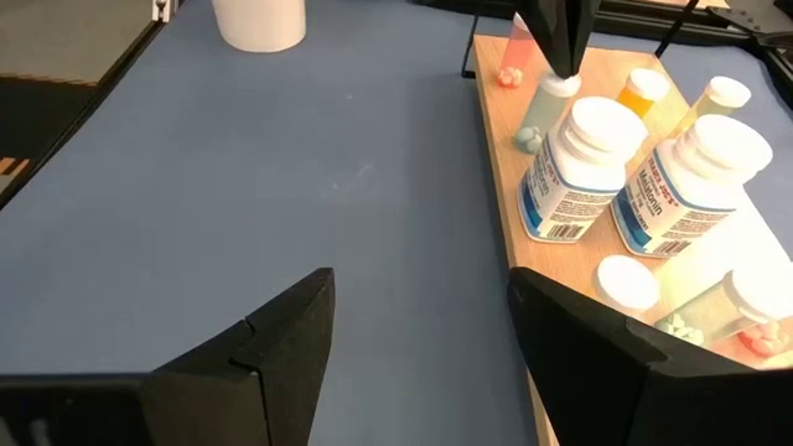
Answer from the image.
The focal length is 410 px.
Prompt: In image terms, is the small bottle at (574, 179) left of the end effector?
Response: No

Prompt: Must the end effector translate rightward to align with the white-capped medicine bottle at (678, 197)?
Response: Yes

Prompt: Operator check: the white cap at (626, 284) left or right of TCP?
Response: Right for the white cap at (626, 284).

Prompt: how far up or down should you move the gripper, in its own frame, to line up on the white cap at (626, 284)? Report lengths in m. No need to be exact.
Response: Move 0.03 metres down.

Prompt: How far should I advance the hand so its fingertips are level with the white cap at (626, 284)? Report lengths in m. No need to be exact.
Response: The white cap at (626, 284) is 0.06 metres ahead.

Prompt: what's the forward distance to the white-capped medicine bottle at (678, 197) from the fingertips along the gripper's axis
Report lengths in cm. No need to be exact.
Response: 12 centimetres along the approach axis.

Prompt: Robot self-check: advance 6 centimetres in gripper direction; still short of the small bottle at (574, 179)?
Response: Yes

